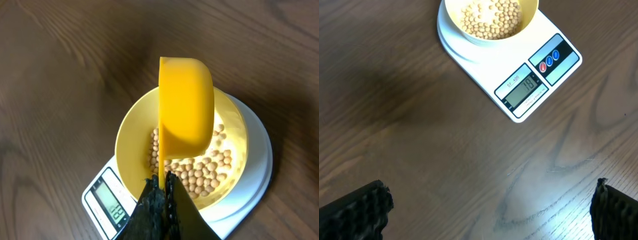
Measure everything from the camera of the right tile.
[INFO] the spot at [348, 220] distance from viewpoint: 3.0 inches
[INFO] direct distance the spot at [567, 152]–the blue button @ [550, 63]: 5.6 inches
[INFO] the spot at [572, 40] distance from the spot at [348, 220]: 15.0 inches
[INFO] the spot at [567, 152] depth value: 12.9 inches
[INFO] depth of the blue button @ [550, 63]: 12.9 inches
